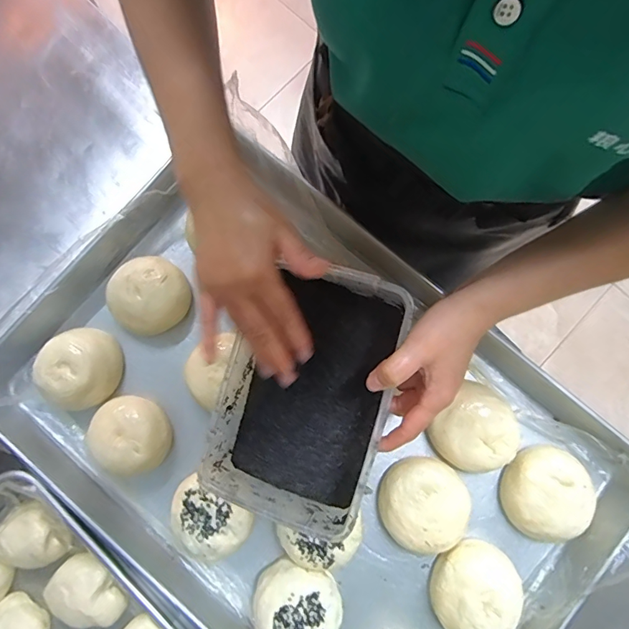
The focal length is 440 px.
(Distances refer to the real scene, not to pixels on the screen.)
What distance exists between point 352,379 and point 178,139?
247mm

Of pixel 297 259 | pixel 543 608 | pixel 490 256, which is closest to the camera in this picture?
pixel 297 259

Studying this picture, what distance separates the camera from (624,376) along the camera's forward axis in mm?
1319

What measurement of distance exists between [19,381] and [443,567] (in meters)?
0.489

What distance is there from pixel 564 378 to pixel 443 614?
1.078 meters

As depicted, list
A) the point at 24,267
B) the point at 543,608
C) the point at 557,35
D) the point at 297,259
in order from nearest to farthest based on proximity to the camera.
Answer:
the point at 557,35 < the point at 297,259 < the point at 543,608 < the point at 24,267

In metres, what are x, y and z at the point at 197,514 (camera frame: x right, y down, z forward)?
(-0.113, 0.194, 0.426)

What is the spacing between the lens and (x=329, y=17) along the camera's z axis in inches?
8.94

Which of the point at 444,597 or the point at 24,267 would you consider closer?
the point at 444,597

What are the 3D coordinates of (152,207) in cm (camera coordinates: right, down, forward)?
(-17.8, -11.8, 48.3)

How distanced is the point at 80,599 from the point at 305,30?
1.521 metres

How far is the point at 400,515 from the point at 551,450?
17.4 centimetres

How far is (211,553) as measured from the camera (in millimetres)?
423

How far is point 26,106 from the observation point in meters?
0.532

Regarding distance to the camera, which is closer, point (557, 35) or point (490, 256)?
point (557, 35)

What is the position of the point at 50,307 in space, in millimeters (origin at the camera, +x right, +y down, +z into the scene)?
(-278, -8, 463)

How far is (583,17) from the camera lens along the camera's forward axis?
0.175 meters

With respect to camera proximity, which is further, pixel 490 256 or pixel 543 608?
pixel 490 256

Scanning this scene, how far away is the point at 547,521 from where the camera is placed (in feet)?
1.430

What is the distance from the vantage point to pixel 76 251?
454 mm

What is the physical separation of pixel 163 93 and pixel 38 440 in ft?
1.271

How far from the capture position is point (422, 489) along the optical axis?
1.441ft

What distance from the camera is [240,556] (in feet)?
1.513
